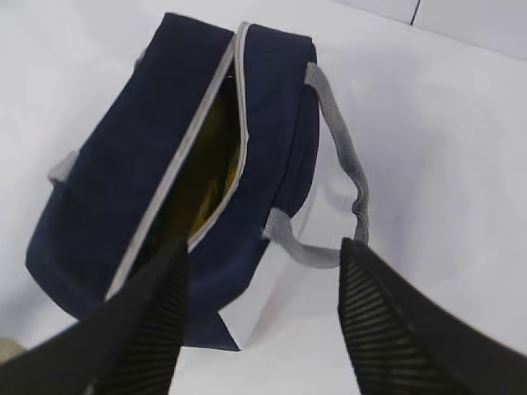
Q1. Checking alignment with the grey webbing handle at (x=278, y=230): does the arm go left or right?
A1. right

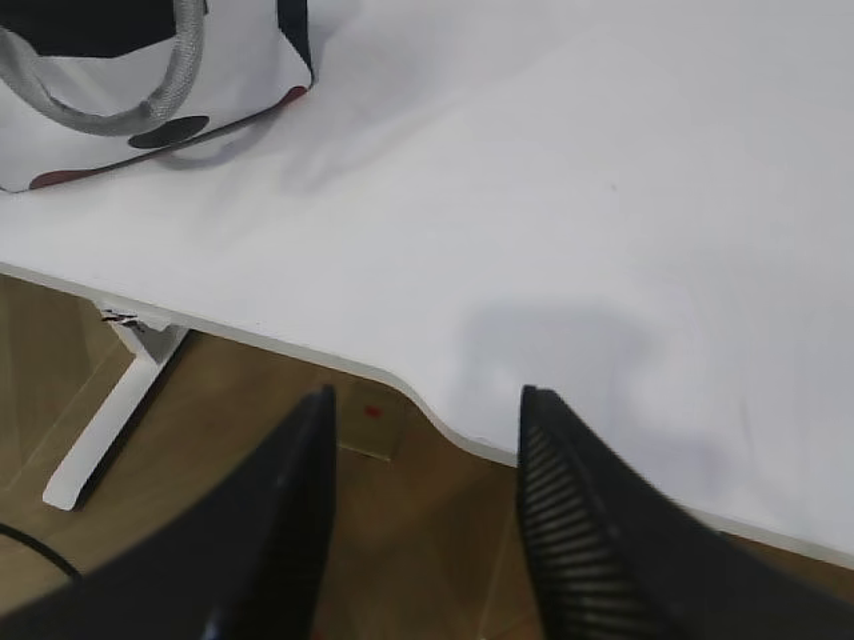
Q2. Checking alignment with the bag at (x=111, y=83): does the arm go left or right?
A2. left

